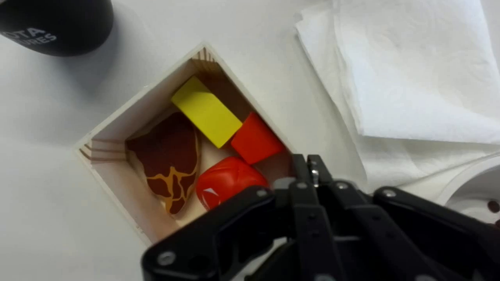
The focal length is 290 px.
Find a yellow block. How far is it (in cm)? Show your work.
Position in the image: (211, 116)
Endpoints: (181, 86), (231, 137)
Size in the image = √((231 − 181)² + (137 − 86)²) = 71 px
True size ≈ 6.0 cm
Distance = focal length × true size ÷ size in the image = 290 × 6.0 ÷ 71 = 24.5 cm
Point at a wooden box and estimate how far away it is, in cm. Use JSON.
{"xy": [99, 149], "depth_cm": 22.7}
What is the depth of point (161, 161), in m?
0.262
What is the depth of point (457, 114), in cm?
23.9
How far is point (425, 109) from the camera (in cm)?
23.5
